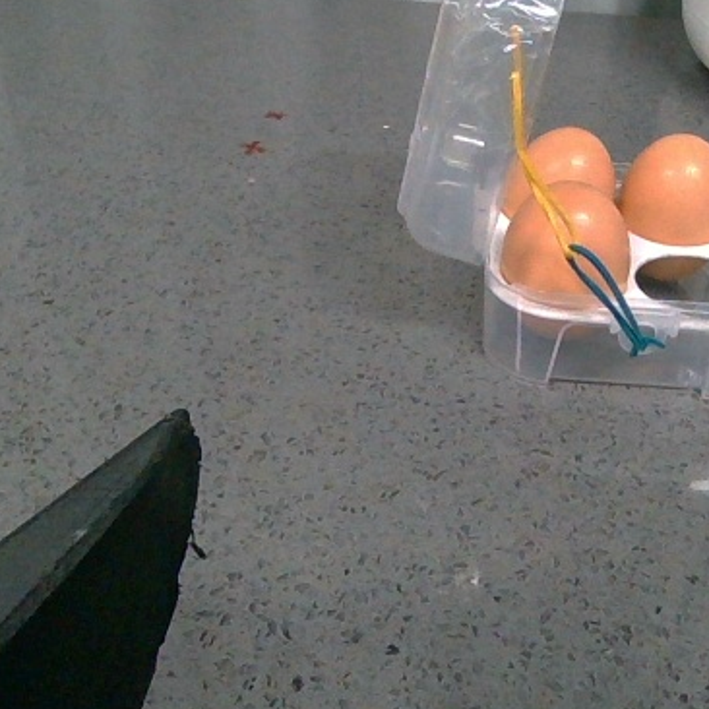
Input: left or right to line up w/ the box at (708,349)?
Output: To bring the tool in line with the box at (708,349), nudge it right.
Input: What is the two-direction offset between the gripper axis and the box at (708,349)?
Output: The sideways and vertical offset from the gripper's axis to the box at (708,349) is 7.3 centimeters right and 7.0 centimeters down.
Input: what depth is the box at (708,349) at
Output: Relative to the camera, the box at (708,349) sits at a depth of 24.0 centimeters.
